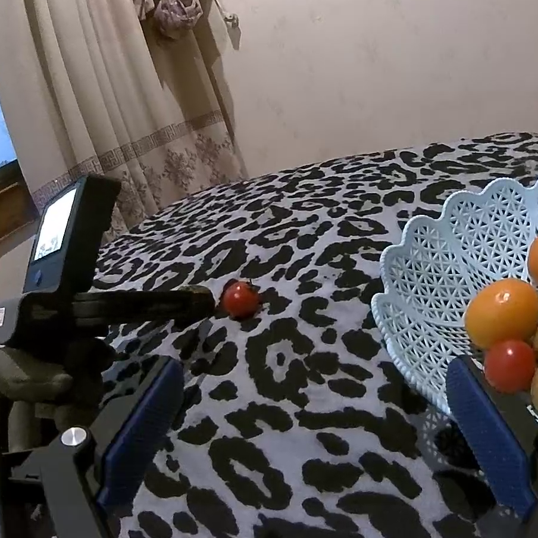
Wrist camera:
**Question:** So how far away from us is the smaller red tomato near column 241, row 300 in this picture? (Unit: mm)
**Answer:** about 286 mm

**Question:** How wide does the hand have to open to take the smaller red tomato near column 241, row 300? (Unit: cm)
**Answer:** about 3.1 cm

